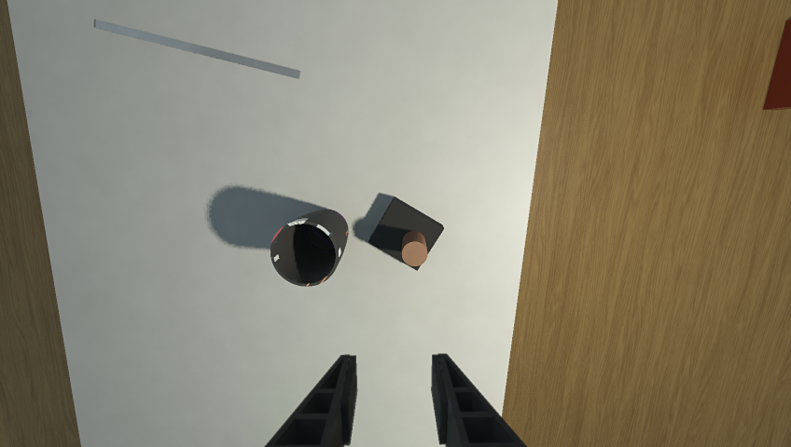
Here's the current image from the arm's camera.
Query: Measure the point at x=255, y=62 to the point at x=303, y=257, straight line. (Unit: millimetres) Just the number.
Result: 257
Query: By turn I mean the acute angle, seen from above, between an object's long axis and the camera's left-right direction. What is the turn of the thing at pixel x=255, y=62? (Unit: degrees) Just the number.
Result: 14
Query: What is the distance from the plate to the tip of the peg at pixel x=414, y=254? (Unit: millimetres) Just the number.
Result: 54
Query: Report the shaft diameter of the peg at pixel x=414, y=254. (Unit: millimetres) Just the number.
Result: 31
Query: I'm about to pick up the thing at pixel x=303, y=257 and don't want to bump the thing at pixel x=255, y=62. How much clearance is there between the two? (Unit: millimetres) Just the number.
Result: 171
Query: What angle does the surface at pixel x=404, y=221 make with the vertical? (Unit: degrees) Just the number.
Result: 90
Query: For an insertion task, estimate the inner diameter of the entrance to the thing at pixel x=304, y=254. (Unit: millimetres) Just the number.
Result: 69
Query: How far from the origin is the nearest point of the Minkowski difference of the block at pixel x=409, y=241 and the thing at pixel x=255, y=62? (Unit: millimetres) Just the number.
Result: 196
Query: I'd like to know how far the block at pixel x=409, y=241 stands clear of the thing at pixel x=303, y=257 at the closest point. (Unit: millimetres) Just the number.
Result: 28
